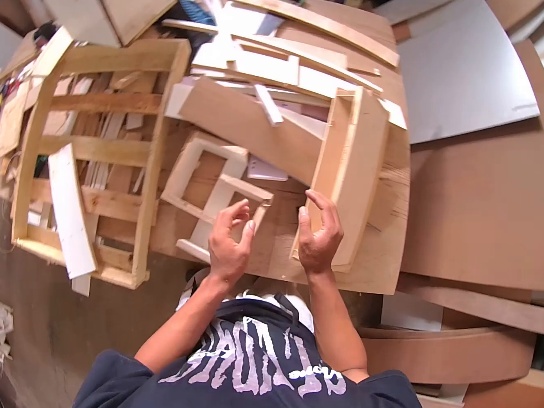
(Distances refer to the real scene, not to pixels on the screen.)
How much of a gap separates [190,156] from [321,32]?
0.738 m

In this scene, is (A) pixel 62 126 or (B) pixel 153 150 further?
(A) pixel 62 126

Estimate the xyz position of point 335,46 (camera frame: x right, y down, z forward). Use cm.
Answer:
(27.8, -61.4, 83.4)

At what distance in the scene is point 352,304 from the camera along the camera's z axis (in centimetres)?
129.3

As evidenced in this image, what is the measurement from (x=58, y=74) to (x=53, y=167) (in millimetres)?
364

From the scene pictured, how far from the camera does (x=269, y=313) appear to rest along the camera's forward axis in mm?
500

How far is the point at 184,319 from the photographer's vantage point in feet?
1.242

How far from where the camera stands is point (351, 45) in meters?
0.846

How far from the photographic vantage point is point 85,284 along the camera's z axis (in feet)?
2.180

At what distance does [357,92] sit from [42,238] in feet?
3.688

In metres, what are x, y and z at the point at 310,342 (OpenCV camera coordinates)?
(0.084, 0.265, 0.430)

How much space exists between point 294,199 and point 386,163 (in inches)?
12.66

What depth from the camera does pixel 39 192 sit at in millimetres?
640

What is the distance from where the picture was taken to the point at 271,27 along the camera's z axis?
79.8cm

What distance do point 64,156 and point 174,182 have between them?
0.440 m

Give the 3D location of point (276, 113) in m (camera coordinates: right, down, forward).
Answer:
(0.016, -0.225, 0.604)

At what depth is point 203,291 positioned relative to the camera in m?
0.417

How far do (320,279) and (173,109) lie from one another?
0.558 m

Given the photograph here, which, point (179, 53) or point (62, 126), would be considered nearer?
point (179, 53)

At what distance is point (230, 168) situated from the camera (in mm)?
719
